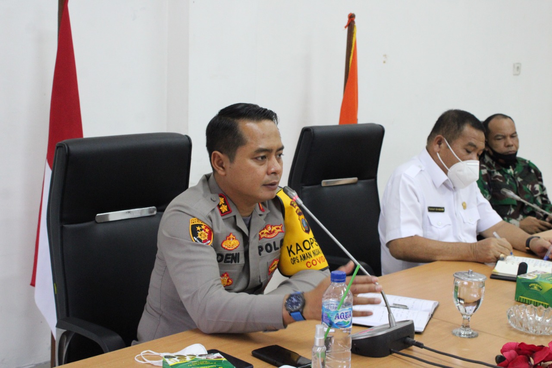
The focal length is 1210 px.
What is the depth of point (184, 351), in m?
2.695
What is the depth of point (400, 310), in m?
2.970
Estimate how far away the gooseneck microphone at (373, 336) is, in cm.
276.2
